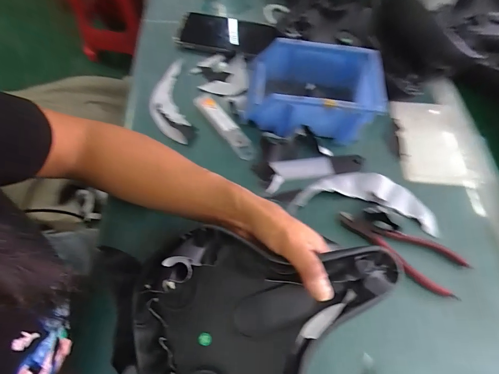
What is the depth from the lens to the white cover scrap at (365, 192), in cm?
37.8
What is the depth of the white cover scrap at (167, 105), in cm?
44.5
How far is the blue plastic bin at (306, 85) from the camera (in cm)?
42.1
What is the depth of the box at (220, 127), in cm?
42.2
